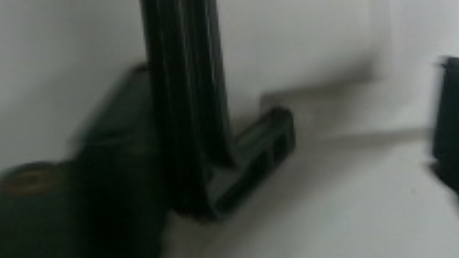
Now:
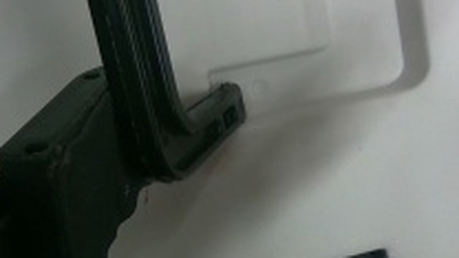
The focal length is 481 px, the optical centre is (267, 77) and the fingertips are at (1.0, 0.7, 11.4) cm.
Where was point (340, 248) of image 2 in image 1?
out of view
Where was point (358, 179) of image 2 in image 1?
[406, 226]
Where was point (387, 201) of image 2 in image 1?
[434, 252]
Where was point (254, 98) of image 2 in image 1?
[306, 126]
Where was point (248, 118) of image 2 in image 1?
[298, 149]
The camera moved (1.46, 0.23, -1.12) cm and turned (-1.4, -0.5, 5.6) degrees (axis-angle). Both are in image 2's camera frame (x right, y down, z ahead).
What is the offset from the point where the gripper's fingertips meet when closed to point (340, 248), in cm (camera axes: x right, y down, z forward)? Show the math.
Same point in image 1: out of view, so can't triangulate
Depth ≈ 13.4 cm
Right of the camera = (x - centre x) * depth / focal length = (340 - 267) * 13.4 / 481 = 2.0 cm
Down from the camera = (y - centre y) * depth / focal length = (248 - 77) * 13.4 / 481 = 4.8 cm
Offset = (right, down, depth) - fingertips = (2.0, 4.8, 13.4) - (1.0, 0.7, 11.4) = (1.0, 4.1, 2.0) cm
Is that point where the fingertips would close? no
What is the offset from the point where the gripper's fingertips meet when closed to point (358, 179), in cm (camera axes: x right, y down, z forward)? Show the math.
Same point in image 1: (406, 226)
Lens distortion: small
Corrected for the turn = (406, 226) rotated by (1.4, 0.5, -5.6) degrees = (423, 199)
Shift in x = 423 - 358 = 65 px
Pixels from centre = 423 - 267 = 156 px
Depth = (focal length * move right - pixels from centre * move ahead) / shift = (481 * 1.46 - 156 * (-1.12)) / 65 = (702.26 - (-174.72)) / 65 = 876.98 / 65 = 13.5 cm
Right of the camera = (x - centre x) * depth / focal length = (358 - 267) * 13.5 / 481 = 2.6 cm
Down from the camera = (y - centre y) * depth / focal length = (179 - 77) * 13.5 / 481 = 2.9 cm
Offset = (right, down, depth) - fingertips = (2.6, 2.9, 13.5) - (1.0, 0.7, 11.4) = (1.6, 2.2, 2.1) cm
Is that point where the fingertips would close? no
